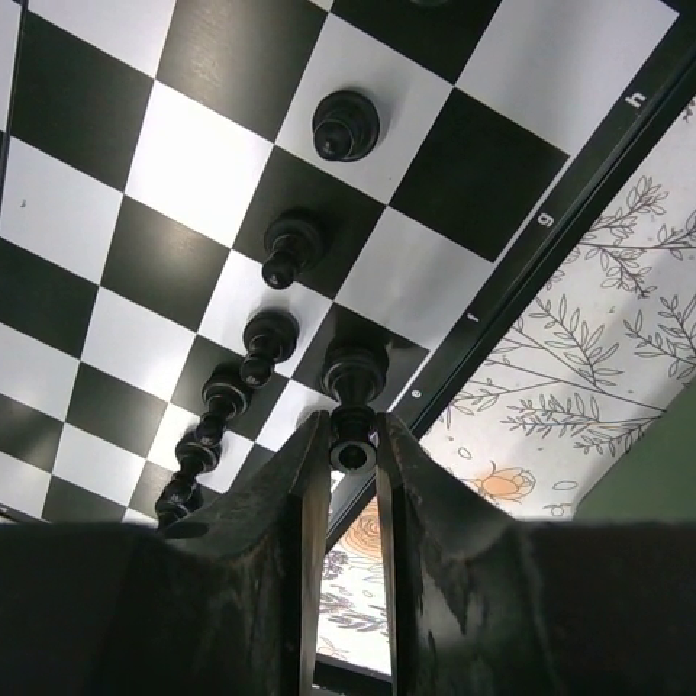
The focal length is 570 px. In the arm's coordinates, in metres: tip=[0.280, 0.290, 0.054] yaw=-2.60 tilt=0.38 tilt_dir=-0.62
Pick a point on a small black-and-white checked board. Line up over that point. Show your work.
Small black-and-white checked board: at (97, 158)
Spot straight below the gripper: (350, 428)
Gap right in the image ≈ -0.069 m
Gap up in the image ≈ 0.062 m
Image right, in the arm's axes = (cos(yaw), sin(yaw)) = (cos(-2.60), sin(-2.60)) = (-0.857, -0.516)
Image up, in the arm's axes = (-sin(yaw), cos(yaw)) = (0.516, -0.857)
Move = gap right × image right + gap up × image up = -0.069 × (-0.857, -0.516) + 0.062 × (0.516, -0.857) = (0.091, -0.018) m
New position = tip + move = (0.280, 0.290) + (0.091, -0.018) = (0.371, 0.272) m
Distance to move = √(0.091² + (-0.018)²) = 0.093 m
Lined up before the move (within 0.02 m)? 0.093 ≥ 0.02, so no
